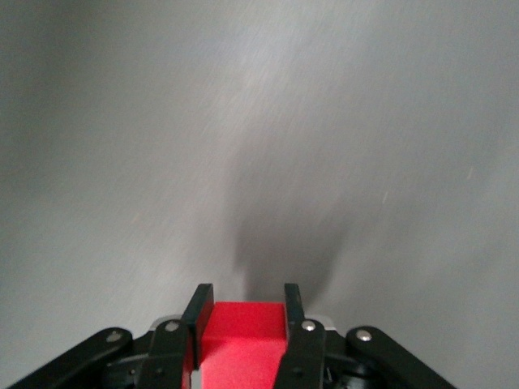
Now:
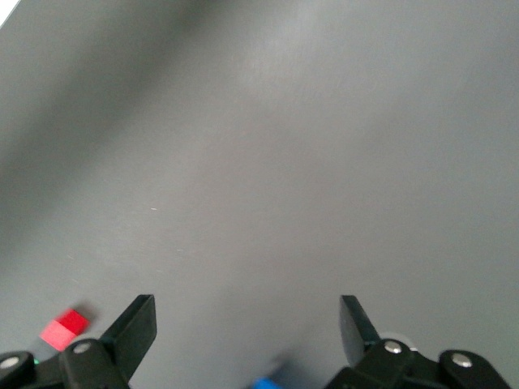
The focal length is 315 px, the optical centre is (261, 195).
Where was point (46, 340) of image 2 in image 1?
out of view
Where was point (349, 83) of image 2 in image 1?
[418, 183]
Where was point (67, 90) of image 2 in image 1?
out of view
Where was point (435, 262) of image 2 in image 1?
out of view
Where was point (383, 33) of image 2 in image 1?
[465, 44]
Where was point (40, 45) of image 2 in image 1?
out of view
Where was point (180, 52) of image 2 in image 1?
[31, 233]
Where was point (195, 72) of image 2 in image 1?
[77, 264]
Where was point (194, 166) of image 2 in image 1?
out of view
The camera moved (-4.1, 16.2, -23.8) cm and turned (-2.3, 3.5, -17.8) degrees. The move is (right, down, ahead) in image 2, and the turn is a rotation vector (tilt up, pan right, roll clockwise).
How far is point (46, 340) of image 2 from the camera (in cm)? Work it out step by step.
Same point in image 1: out of view, so can't triangulate
Estimated depth ~ 45.6 cm
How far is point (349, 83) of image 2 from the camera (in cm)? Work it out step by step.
Same point in image 1: (418, 183)
Lens distortion: small
Corrected for the turn = (418, 183) rotated by (2.3, -3.5, 17.8) degrees = (393, 215)
Disparity in y = 215 - 83 = 132 px
Pixels from centre = 215 - 195 = 20 px
Depth = (focal length * move down - pixels from centre * move ahead) / disparity = (315 * 16.2 - 20 * (-23.8)) / 132 = (5103 - (-476)) / 132 = 5579 / 132 = 42.3 cm
